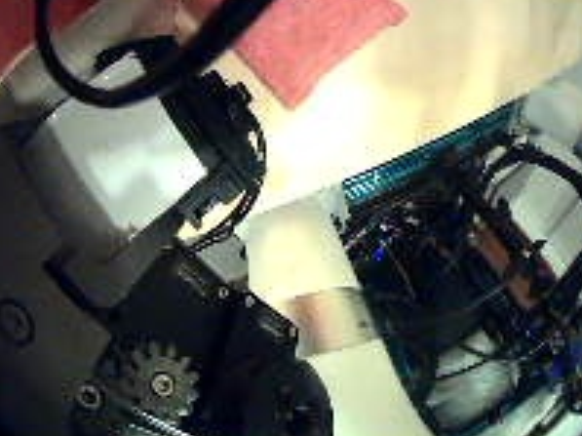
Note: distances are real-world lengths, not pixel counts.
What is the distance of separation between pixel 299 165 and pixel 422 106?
109 millimetres

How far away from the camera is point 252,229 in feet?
0.712

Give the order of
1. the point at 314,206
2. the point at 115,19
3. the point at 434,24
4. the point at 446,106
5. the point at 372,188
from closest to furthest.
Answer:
the point at 115,19 < the point at 434,24 < the point at 446,106 < the point at 314,206 < the point at 372,188

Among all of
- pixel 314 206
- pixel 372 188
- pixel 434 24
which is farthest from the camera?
pixel 372 188

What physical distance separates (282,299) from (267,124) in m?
0.123

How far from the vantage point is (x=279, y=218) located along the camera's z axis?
20.3cm

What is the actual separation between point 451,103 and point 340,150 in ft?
0.363

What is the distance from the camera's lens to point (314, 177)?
0.175 m

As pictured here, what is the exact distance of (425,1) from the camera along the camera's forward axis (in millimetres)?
76

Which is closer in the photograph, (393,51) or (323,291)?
(393,51)

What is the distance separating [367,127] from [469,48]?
110 mm

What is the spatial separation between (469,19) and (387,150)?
0.127 meters

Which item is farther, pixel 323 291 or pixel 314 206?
pixel 314 206

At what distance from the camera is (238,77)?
10.1 cm

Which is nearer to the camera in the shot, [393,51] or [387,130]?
[393,51]

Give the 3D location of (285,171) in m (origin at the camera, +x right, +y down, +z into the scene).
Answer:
(-0.004, -0.034, 0.163)

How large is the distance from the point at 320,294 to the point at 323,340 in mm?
33

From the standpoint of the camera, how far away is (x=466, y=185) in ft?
0.807

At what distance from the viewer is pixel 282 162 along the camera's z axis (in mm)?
156

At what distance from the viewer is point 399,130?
0.154 m

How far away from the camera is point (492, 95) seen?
144mm

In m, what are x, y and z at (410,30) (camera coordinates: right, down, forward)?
(0.077, -0.110, 0.092)

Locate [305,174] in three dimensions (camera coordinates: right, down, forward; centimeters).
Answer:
(1.1, -3.3, 17.0)
